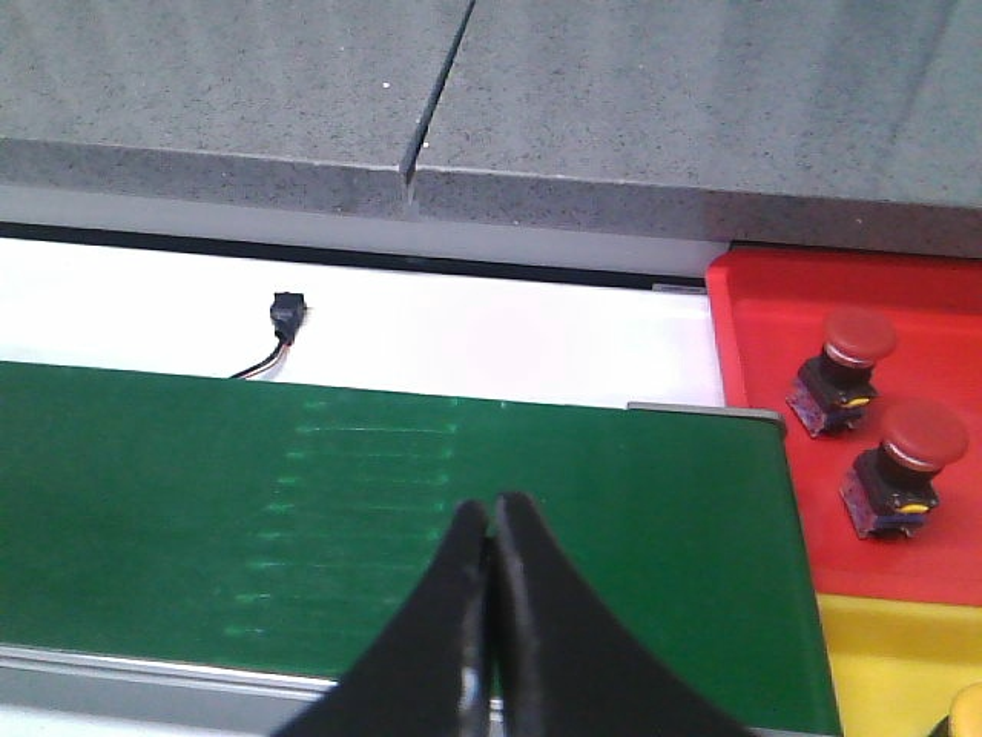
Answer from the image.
Does reaching the green conveyor belt @ (203,521) with the camera take a longer move than reaching the small black connector @ (287,310)?
[a] yes
[b] no
b
Suppose the image is a map with north at the top. Is the green conveyor belt @ (203,521) north of the small black connector @ (287,310)?
[a] no
[b] yes
a
Suppose the image is rotated 180 degrees. Which of the green conveyor belt @ (203,521) or the small black connector @ (287,310) would end up nearer the top edge?
[a] the small black connector
[b] the green conveyor belt
b
With +z pointing forward from the camera, does the small black connector @ (287,310) have the lesser z coordinate compared with the green conveyor belt @ (203,521)?
[a] no
[b] yes
a
Which way, right or left in the camera's view, would the red button @ (925,433) move if kicked on the side turned toward the green conveyor belt @ (203,521)?
[a] left
[b] right
b
In a mirrored copy of the camera image, which side of the red button @ (925,433) would the green conveyor belt @ (203,521) appear on: right or left?
[a] left
[b] right
b
